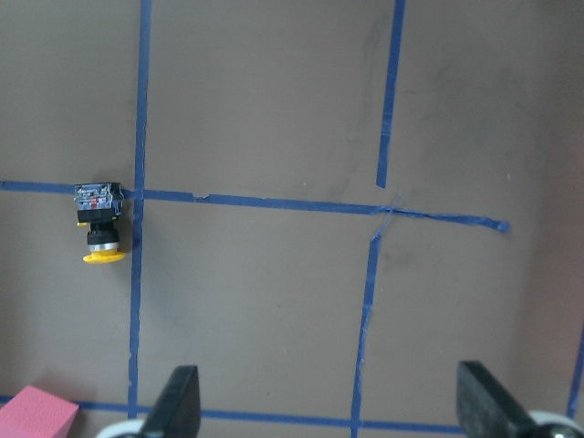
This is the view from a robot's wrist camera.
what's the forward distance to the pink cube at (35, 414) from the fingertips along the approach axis 24 cm
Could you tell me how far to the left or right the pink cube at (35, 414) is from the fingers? left by 27 cm
